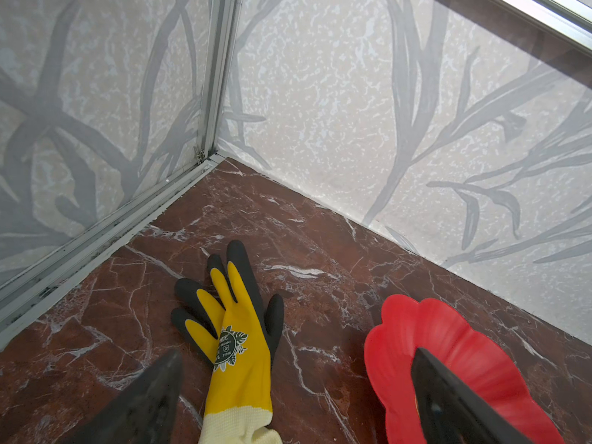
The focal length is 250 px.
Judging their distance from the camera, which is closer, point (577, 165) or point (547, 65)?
point (547, 65)

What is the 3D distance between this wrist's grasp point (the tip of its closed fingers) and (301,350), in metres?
0.228

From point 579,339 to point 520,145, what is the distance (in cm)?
45.1

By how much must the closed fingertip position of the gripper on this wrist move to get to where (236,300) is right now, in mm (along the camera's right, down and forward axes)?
(-66, 32, 186)

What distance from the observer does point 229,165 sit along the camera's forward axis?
50.7 centimetres

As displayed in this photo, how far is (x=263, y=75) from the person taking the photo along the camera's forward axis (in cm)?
46.5

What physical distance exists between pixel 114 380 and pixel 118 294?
0.082 meters

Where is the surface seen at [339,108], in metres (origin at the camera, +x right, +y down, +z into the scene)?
(0.081, -0.197, 0.461)

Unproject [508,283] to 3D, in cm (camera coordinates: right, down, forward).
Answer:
(47.6, 12.9, 55.6)

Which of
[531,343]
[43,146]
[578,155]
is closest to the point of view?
[43,146]

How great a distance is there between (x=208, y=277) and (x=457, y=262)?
535 millimetres

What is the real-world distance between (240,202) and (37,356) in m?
0.294

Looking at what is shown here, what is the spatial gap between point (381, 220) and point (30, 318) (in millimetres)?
554

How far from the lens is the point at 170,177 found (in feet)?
1.592

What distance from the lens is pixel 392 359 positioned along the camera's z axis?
1.075 feet

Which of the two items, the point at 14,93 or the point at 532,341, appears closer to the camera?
the point at 14,93

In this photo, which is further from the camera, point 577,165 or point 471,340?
point 577,165

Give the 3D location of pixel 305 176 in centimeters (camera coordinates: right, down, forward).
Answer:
(2.1, -9.5, 55.1)

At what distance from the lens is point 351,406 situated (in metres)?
0.280

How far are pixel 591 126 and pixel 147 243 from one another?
2.207 ft

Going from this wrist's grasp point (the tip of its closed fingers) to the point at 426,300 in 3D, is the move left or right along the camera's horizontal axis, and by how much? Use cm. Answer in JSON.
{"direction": "right", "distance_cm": 19.3}

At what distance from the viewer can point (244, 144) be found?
54.8cm

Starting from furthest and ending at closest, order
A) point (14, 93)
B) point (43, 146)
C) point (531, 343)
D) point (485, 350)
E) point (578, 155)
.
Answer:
point (531, 343) > point (578, 155) > point (485, 350) > point (43, 146) > point (14, 93)

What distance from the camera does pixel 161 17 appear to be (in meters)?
0.326

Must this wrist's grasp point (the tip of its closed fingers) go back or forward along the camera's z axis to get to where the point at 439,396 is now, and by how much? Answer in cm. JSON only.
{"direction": "back", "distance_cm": 1.8}

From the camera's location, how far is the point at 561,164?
0.419 meters

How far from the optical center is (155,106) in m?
0.382
